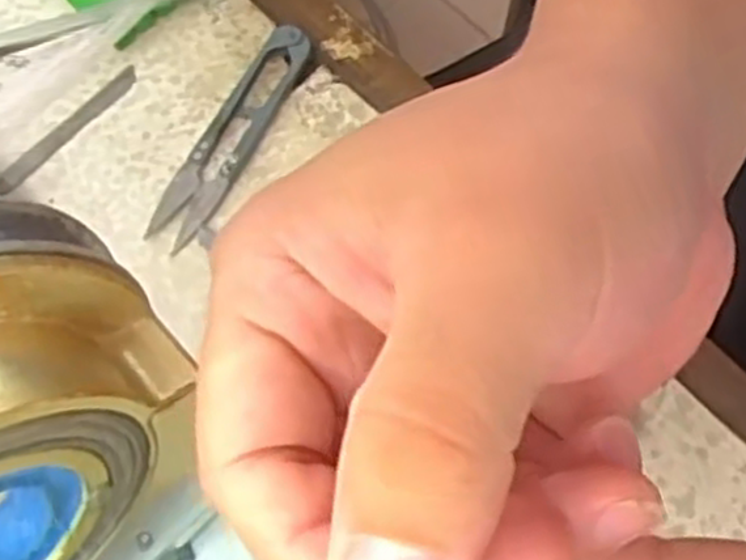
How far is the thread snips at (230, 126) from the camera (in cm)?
37.4
